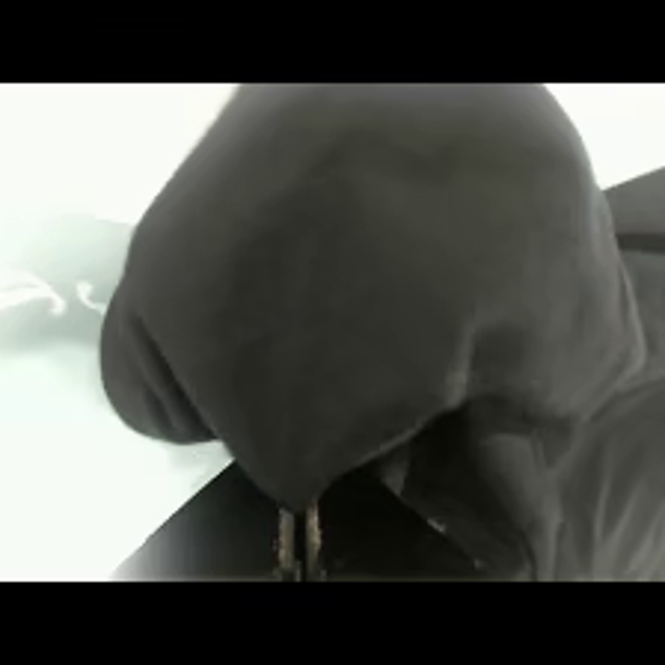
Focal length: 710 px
Of the point at (114,238) and the point at (158,473), the more distant from the viewpoint is the point at (158,473).
The distance of the point at (111,161) from the point at (37,482) is about 7.9cm.
The scene depth at the point at (37,482) is 17.3cm.
The z-distance from the camera to the point at (111,161) is 16.1cm.
From where the picture was taken, the point at (28,529) is about 17.5cm away.
